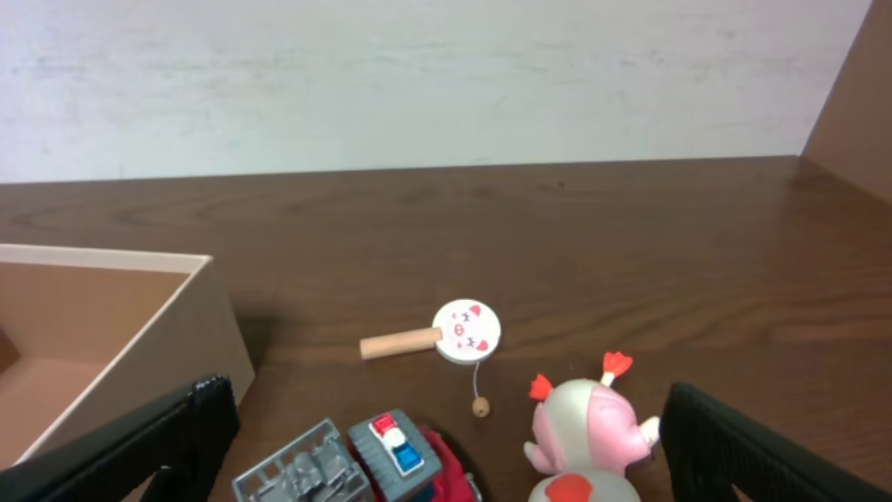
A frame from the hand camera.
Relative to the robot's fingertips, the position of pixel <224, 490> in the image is lower.
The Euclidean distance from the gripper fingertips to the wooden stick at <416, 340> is 23.4 centimetres.
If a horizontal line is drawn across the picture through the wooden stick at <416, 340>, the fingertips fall below it.
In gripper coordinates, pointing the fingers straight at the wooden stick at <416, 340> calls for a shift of 2.0 centimetres left and 12.4 centimetres down.
